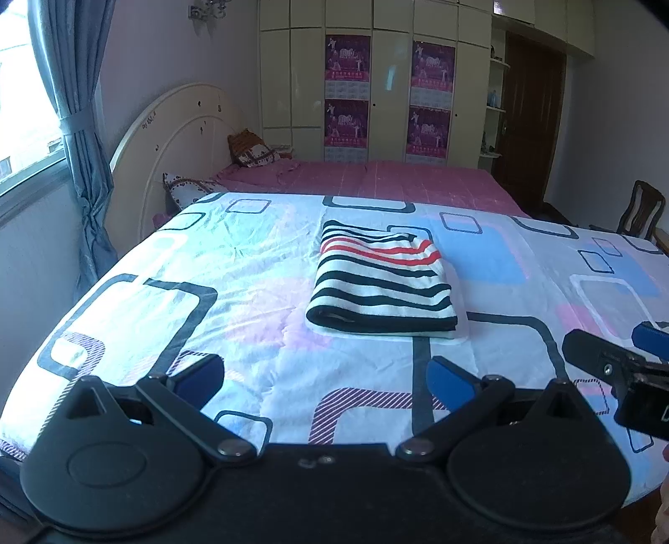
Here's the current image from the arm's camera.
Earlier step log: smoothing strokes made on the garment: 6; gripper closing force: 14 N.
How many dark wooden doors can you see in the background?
You can see one dark wooden door.
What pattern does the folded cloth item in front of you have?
It has horizontal stripes, mostly black on white with some red ones.
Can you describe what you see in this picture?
Your black gripper is in front of a surface covered with a patterned sheet and a folded striped garment, with a pink-covered bed, cream cabinets and a curtained window behind it.
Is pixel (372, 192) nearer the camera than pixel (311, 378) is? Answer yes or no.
no
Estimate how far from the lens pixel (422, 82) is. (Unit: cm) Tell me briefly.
It's roughly 222 centimeters from the lens.
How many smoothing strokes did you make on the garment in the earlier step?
You made 6 smoothing strokes on the garment.
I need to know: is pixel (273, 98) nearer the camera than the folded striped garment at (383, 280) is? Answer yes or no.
no
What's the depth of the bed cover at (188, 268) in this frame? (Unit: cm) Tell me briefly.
That's 55 centimeters.
